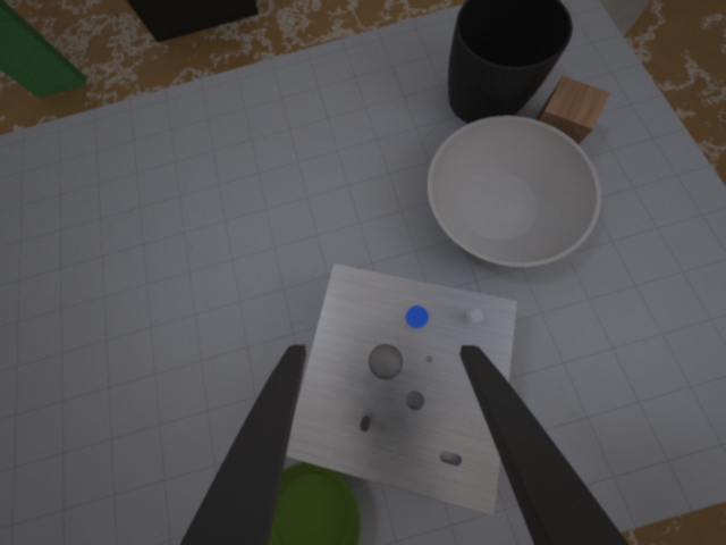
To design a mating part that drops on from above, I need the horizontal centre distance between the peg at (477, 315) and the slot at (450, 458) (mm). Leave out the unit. 101
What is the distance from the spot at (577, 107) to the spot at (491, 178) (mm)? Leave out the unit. 94
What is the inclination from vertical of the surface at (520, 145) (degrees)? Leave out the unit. 45
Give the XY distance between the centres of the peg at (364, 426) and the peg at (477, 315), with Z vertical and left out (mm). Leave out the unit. 112
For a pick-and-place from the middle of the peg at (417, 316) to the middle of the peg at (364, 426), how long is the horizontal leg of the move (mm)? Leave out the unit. 85
